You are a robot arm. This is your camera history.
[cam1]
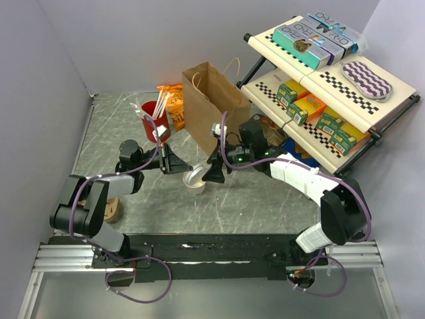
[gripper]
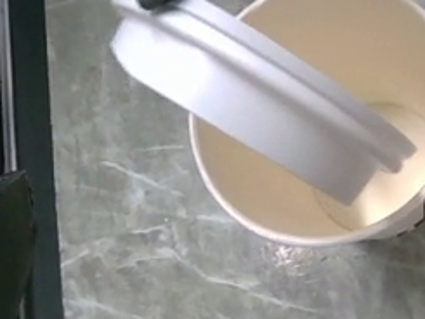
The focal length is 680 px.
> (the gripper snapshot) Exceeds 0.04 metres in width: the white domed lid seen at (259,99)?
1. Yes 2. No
2.
